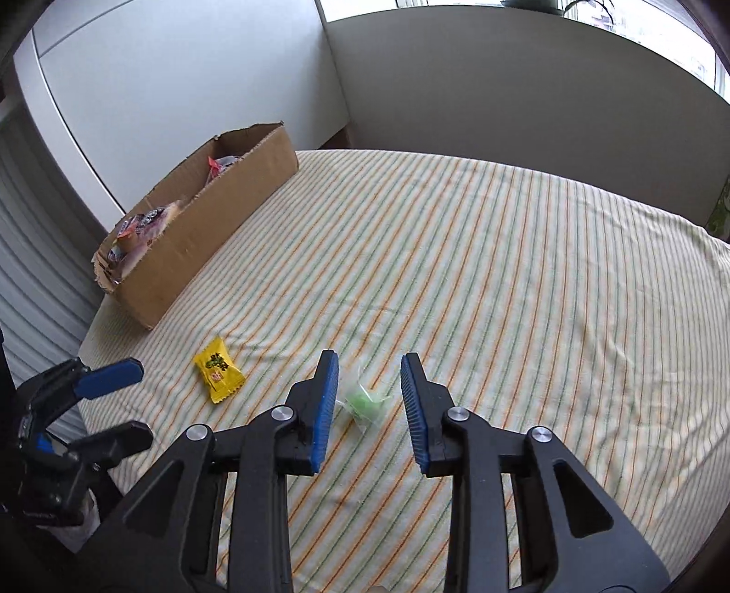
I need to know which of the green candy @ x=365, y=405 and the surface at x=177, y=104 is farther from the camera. surface at x=177, y=104
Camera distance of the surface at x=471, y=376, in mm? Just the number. 142
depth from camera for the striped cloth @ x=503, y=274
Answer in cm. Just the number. 17.2
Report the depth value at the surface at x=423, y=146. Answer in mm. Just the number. 667
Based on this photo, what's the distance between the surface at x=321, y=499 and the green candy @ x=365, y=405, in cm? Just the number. 5.9
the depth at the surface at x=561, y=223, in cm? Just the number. 18.3
